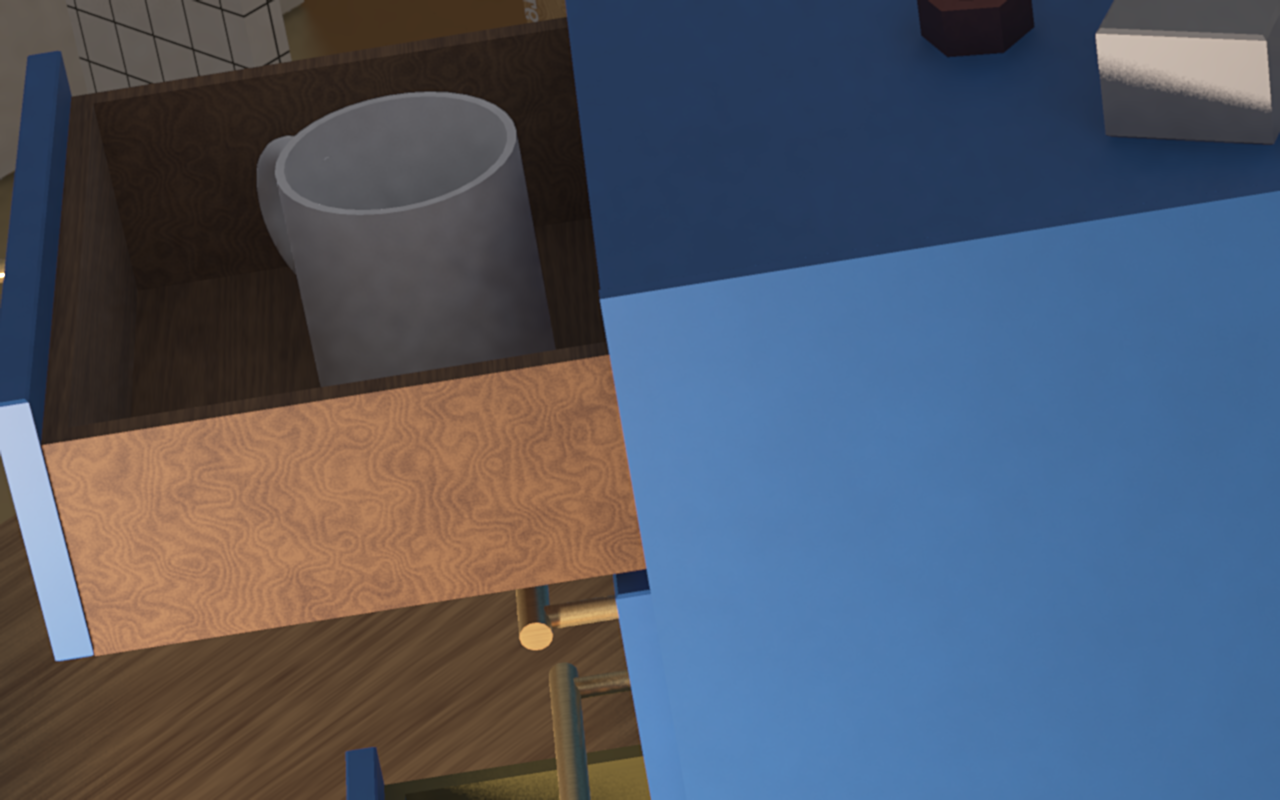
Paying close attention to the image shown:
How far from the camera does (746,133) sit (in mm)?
1389

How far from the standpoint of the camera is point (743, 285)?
131.5cm

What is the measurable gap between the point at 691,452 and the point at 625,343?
4.5 cm

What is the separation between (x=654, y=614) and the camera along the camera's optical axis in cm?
138.6

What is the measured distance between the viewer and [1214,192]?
131.6 centimetres

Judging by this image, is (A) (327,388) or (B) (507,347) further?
(B) (507,347)

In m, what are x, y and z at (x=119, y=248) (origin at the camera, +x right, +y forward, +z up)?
(-0.182, 1.536, 0.053)

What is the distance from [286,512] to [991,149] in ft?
0.805

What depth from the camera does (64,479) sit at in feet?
4.418

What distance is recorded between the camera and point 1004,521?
53.80 inches

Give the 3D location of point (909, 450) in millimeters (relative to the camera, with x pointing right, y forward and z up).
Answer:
(83, 1350, -16)

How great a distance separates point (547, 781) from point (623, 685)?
0.106 meters

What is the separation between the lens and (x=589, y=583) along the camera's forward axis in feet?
7.001

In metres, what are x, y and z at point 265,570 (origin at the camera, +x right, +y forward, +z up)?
(-0.117, 1.369, -0.053)

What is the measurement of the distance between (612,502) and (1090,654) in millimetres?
162

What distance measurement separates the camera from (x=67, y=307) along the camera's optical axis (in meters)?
1.409

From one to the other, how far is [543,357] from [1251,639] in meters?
0.247

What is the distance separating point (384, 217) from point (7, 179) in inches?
117.07

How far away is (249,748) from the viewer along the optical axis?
6.755 feet

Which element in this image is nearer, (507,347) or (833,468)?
(833,468)
